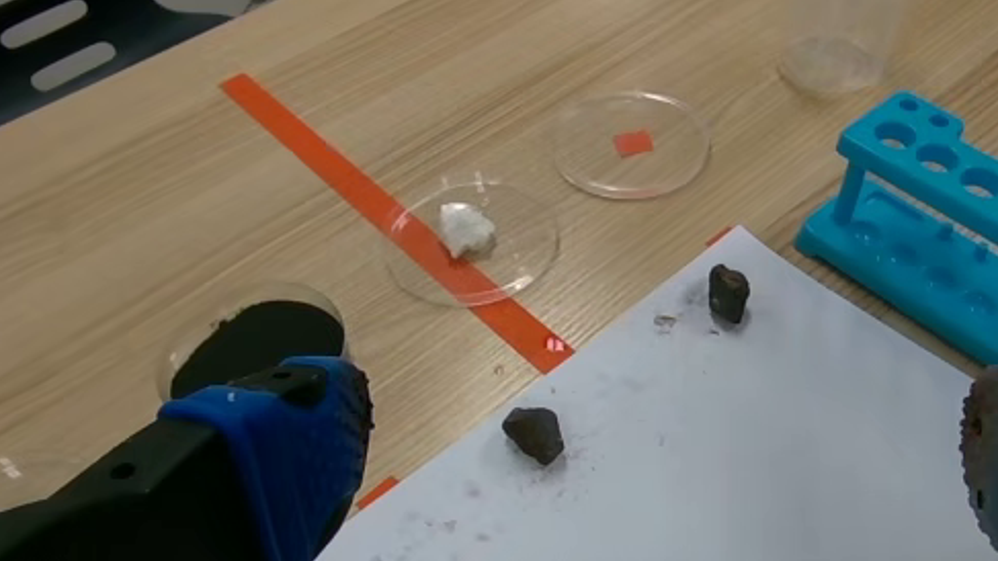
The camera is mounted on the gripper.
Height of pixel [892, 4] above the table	5.5 cm
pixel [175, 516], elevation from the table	23.0 cm
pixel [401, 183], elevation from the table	0.0 cm
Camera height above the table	30.3 cm
